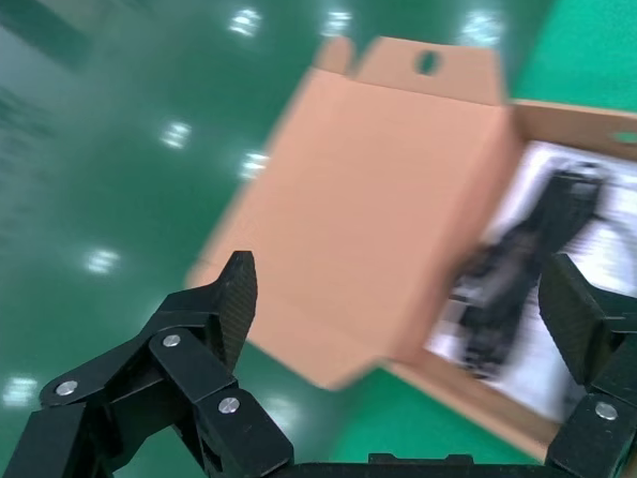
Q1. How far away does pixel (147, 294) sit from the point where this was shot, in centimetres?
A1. around 58.9 cm

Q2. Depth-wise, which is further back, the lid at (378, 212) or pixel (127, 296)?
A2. pixel (127, 296)

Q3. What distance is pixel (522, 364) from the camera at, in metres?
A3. around 0.316 m

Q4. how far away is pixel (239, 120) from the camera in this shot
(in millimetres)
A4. around 604 mm

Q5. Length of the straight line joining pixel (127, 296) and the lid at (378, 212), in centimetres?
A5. around 37.8 cm

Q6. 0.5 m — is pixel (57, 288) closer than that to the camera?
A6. no

